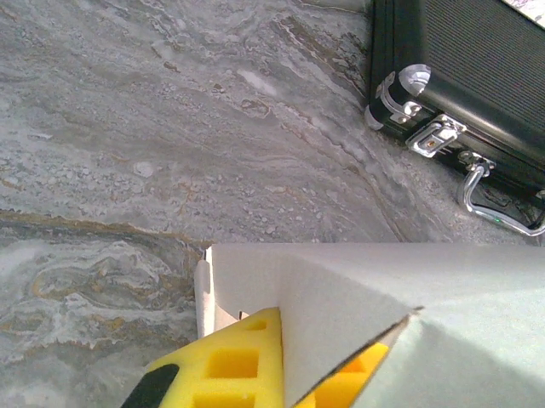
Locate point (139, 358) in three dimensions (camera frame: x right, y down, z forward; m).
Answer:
(-0.064, 0.072, 0.154)

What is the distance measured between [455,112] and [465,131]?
0.022 meters

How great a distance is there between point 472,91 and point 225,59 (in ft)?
0.611

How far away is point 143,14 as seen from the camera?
238mm

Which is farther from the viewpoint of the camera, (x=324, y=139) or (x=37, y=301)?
(x=324, y=139)

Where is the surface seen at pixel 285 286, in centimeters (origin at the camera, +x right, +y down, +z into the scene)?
(0.2, 2.1, 8.4)

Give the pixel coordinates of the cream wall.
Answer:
(341, 297)

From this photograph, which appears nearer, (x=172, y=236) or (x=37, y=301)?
(x=37, y=301)

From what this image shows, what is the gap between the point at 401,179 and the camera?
27.5 cm

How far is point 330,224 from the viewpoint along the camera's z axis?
22.8 centimetres

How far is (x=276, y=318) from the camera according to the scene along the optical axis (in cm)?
8.3

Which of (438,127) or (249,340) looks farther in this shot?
(438,127)

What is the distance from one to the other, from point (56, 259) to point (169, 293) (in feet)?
0.181

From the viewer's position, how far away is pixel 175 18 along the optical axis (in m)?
0.248

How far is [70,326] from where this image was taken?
14.9 centimetres

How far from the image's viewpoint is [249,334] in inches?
2.97

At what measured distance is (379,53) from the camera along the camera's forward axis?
28.5 centimetres

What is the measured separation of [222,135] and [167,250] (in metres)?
0.086
